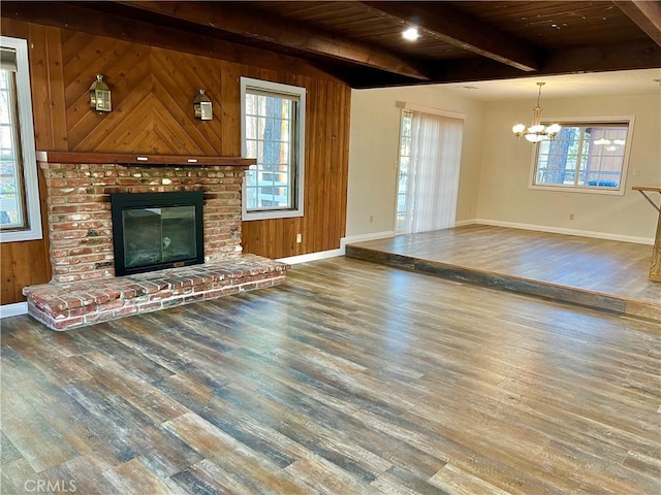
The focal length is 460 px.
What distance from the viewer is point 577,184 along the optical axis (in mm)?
8812

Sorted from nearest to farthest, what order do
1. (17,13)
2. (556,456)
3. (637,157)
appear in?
(556,456)
(17,13)
(637,157)

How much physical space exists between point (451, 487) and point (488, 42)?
3.55m

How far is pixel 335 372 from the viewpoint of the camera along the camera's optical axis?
10.1ft

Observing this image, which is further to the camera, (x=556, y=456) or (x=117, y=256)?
(x=117, y=256)

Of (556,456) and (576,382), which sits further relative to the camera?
(576,382)

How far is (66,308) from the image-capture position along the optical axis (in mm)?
3576

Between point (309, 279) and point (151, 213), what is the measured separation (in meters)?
1.88

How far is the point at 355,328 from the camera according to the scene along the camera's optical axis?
389 cm

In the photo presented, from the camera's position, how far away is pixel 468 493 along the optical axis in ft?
6.54

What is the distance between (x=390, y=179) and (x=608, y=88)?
3.73 meters

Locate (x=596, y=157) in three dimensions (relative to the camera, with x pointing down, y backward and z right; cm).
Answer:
(-168, -858, 495)

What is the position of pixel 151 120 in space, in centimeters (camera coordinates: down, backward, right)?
(-124, -450, -175)

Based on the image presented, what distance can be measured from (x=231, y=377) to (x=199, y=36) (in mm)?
3542

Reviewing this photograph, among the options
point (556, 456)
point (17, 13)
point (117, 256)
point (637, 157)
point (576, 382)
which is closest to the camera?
point (556, 456)

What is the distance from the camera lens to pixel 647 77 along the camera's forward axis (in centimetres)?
627

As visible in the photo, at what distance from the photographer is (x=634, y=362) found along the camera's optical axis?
11.1ft

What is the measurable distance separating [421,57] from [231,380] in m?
4.24

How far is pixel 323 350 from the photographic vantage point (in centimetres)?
342

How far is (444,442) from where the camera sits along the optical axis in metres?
2.35

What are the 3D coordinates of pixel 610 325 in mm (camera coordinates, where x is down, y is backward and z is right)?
(710, -4199, 2553)

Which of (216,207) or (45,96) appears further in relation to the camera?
(216,207)

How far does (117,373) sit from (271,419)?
114 centimetres
